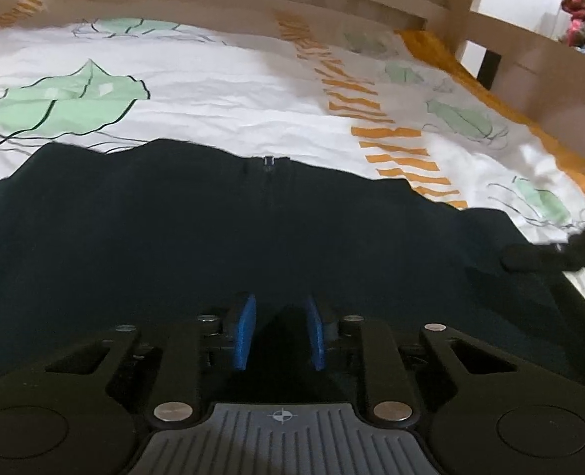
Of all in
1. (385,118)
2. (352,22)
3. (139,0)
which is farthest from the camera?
(352,22)

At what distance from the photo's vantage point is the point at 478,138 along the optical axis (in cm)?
56.9

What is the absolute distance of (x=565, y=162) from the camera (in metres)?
0.547

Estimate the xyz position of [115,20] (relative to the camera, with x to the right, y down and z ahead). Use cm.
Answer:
(-42.9, -52.1, 71.3)

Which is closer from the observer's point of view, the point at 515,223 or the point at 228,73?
the point at 515,223

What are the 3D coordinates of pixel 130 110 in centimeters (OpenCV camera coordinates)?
(-19.5, -15.2, 39.7)

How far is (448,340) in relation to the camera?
87 millimetres

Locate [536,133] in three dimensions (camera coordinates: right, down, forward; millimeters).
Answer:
(496, -203, 612)

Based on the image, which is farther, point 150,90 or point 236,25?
point 236,25

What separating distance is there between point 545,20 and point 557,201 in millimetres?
1404

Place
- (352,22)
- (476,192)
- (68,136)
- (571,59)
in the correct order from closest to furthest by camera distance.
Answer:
(68,136) → (476,192) → (571,59) → (352,22)

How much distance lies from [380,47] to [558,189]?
71.1 cm

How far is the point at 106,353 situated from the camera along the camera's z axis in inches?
3.20

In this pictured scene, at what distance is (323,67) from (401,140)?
1.049 ft

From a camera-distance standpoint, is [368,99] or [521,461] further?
[368,99]

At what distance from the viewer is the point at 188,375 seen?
2.85 inches

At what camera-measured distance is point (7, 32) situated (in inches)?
22.96

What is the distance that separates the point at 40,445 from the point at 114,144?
1.136ft

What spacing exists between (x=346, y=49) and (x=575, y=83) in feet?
2.022

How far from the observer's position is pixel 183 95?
466 millimetres

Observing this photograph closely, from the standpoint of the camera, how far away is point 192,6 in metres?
0.867

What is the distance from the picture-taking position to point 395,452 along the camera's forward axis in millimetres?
52
